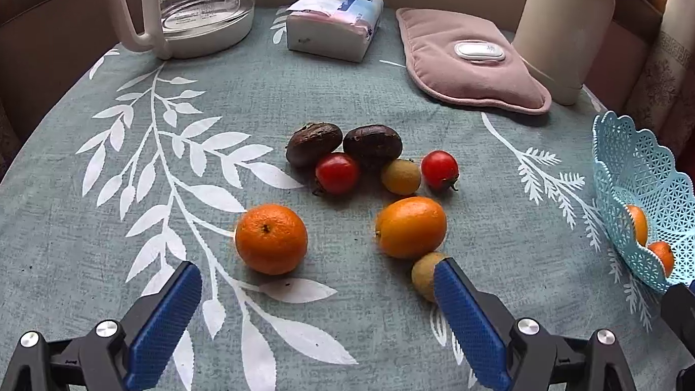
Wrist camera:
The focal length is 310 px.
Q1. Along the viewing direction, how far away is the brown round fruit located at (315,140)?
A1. 20.2 centimetres

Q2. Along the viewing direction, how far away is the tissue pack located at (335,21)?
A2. 30.4 centimetres

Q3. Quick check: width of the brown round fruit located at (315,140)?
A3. 2.4 centimetres

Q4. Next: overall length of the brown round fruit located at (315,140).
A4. 4.0 centimetres

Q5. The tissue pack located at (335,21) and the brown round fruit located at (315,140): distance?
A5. 17.6 centimetres

